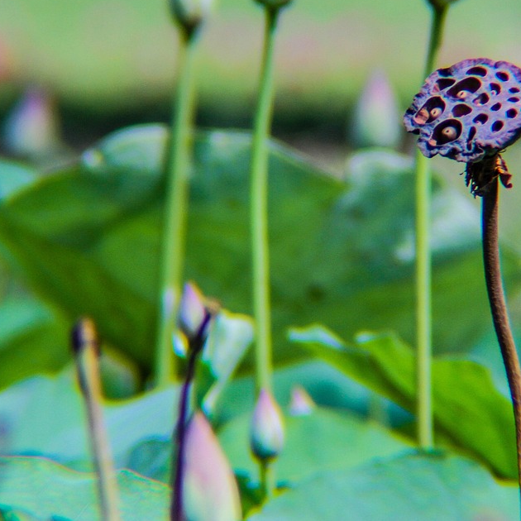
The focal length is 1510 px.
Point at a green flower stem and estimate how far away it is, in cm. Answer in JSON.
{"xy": [424, 261], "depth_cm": 137.2}
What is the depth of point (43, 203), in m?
1.70
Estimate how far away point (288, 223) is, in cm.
172.6
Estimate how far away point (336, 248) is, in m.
1.73
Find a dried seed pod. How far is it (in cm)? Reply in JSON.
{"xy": [470, 109], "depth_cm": 101.5}
